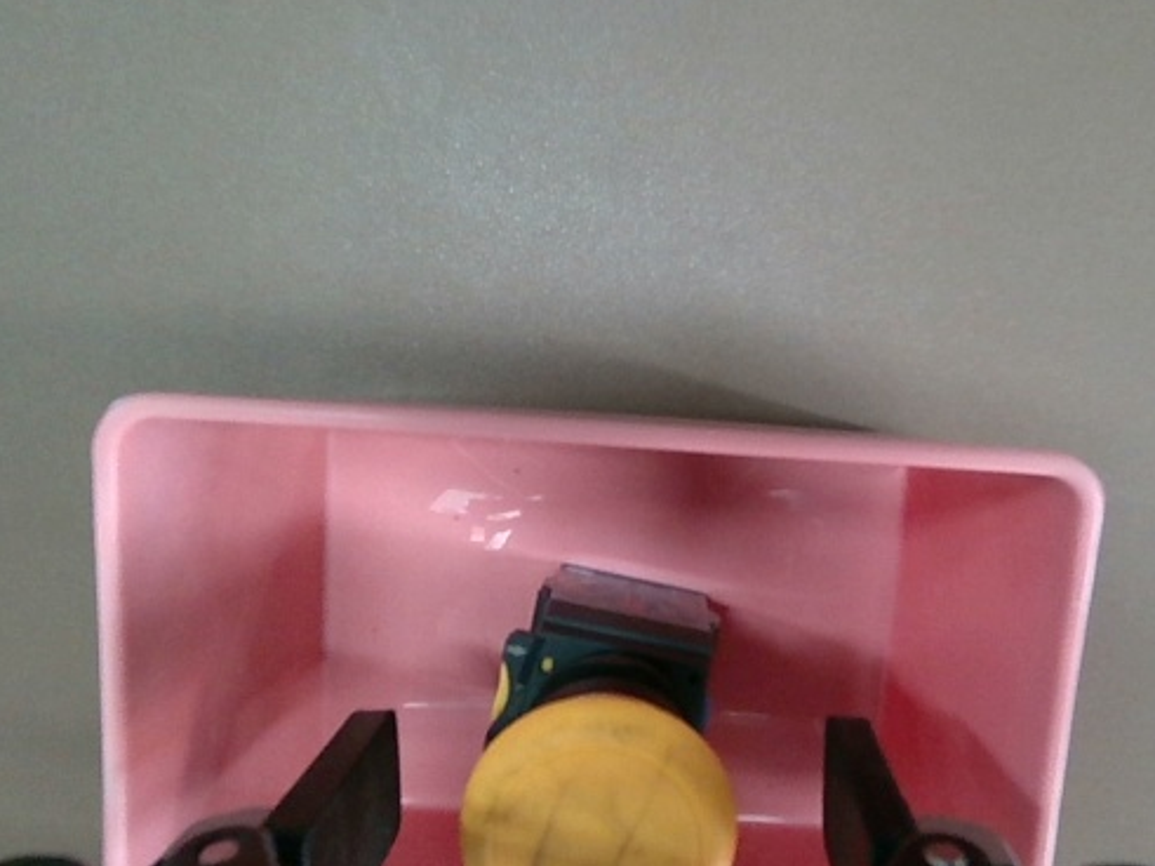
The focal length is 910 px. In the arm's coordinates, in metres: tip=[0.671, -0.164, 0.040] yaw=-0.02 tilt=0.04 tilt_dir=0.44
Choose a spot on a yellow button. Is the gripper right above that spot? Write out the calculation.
Yellow button: pixel (596, 824)
Where the gripper would land: (618, 754)
Offset right in the image ≈ -0.002 m
Offset up in the image ≈ 0.009 m (as if seen from straight overhead; perspective puts the point's pixel below the landing spot)
Image right, in the arm's axes = (cos(yaw), sin(yaw)) = (cos(-0.02), sin(-0.02)) = (1.000, -0.020)
Image up, in the arm's axes = (-sin(yaw), cos(yaw)) = (0.020, 1.000)
Move = offset right × image right + offset up × image up = -0.002 × (1.000, -0.020) + 0.009 × (0.020, 1.000) = (-0.002, 0.009) m
Target = tip + move = (0.671, -0.164) + (-0.002, 0.009) = (0.669, -0.155) m
Length of the move = √((-0.002)² + 0.009²) = 0.009 m
Lined up (within 0.02 m)? 0.009 < 0.02, so yes
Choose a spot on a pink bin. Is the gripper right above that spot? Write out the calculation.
Pink bin: pixel (314, 561)
Where the gripper would land: (618, 754)
Offset right in the image ≈ -0.065 m
Offset up in the image ≈ 0.028 m
Image right, in the arm's axes = (cos(yaw), sin(yaw)) = (cos(-0.02), sin(-0.02)) = (1.000, -0.020)
Image up, in the arm's axes = (-sin(yaw), cos(yaw)) = (0.020, 1.000)
Move = offset right × image right + offset up × image up = -0.065 × (1.000, -0.020) + 0.028 × (0.020, 1.000) = (-0.064, 0.029) m
Target = tip + move = (0.671, -0.164) + (-0.064, 0.029) = (0.607, -0.135) m
Length of the move = √((-0.064)² + 0.029²) = 0.070 m
Lined up (within 0.02 m)? 0.070 ≥ 0.02, so no
